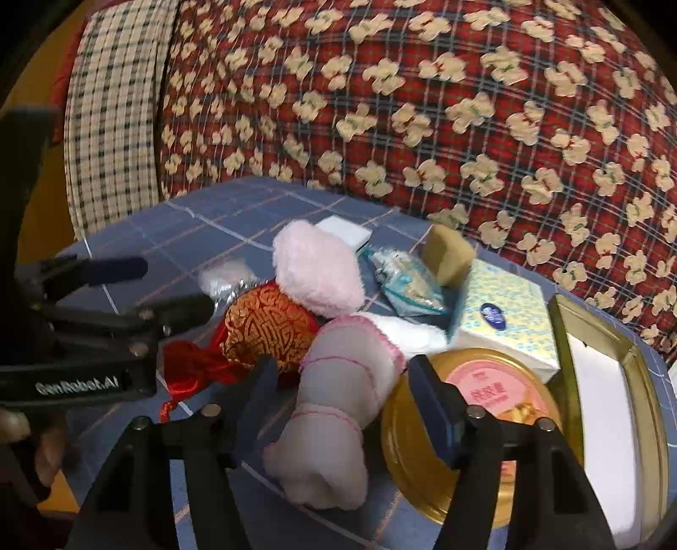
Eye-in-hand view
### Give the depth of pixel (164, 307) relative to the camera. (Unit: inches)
4.0 in

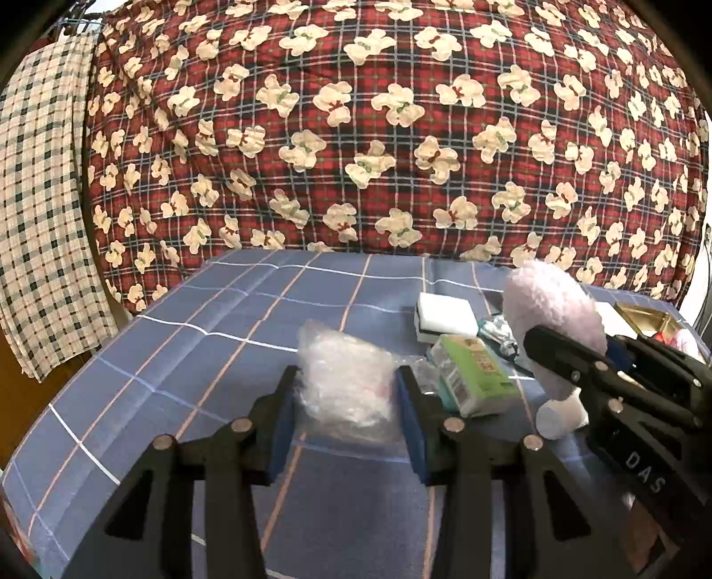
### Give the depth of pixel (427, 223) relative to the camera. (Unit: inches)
16.6 in

